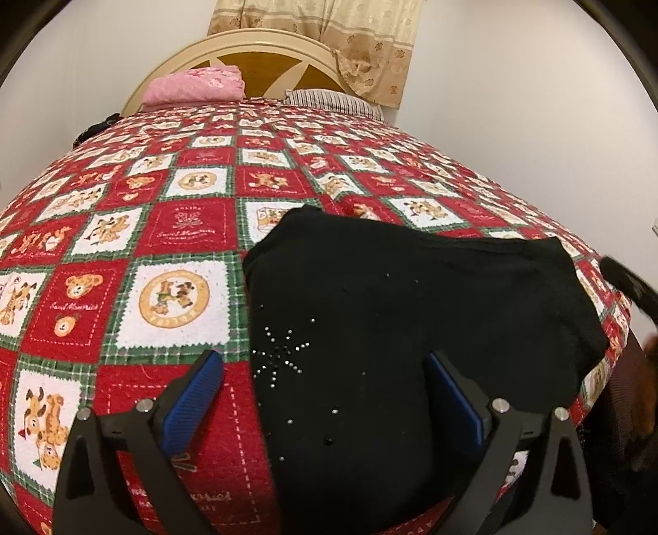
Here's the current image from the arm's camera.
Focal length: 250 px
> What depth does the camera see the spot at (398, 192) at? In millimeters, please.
322 mm
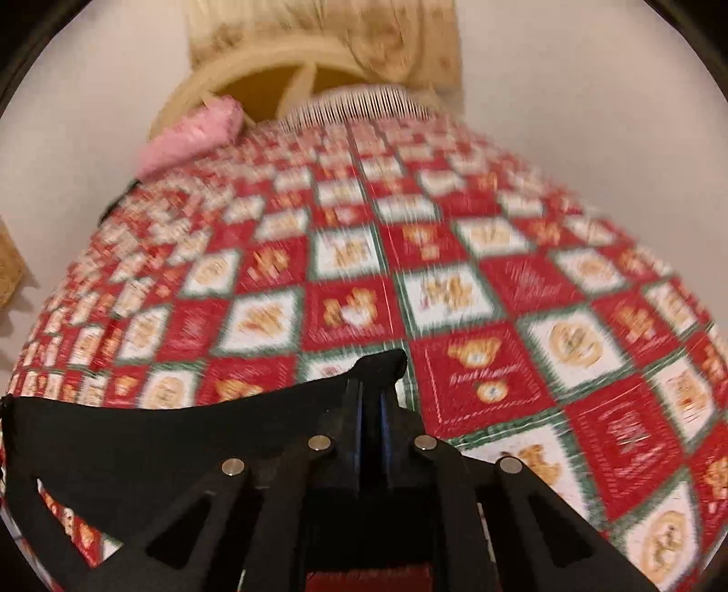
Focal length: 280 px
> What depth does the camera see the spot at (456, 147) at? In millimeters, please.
611 mm
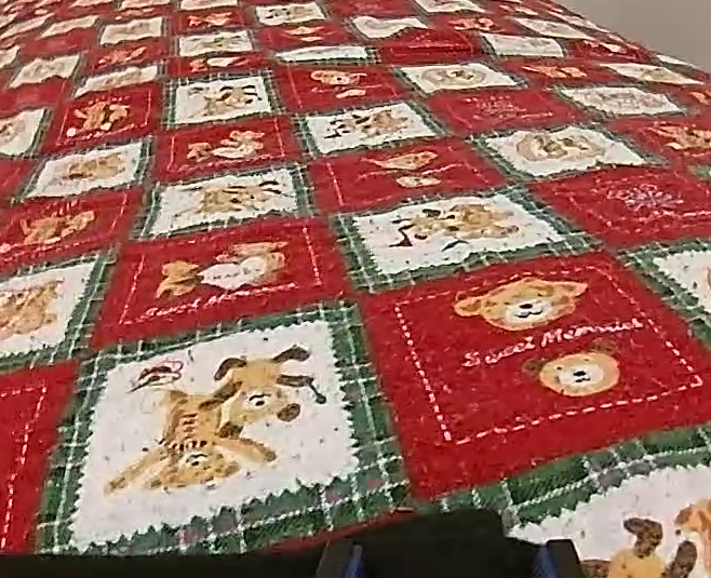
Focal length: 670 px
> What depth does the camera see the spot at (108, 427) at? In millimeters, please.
175 mm
